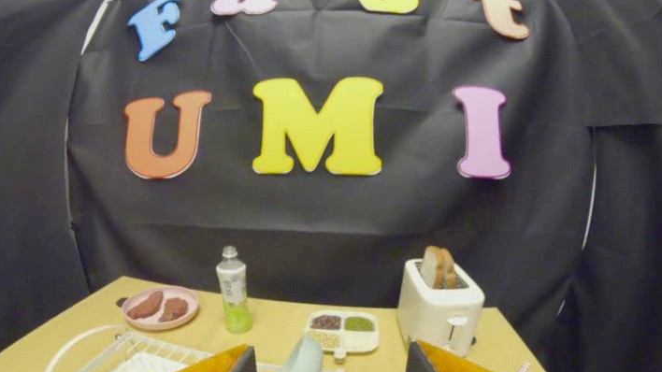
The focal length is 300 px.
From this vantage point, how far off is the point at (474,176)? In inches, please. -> 30.8 inches
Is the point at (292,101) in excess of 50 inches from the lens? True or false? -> false
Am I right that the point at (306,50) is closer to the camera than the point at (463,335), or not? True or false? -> false
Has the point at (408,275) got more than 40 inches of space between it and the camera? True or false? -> false
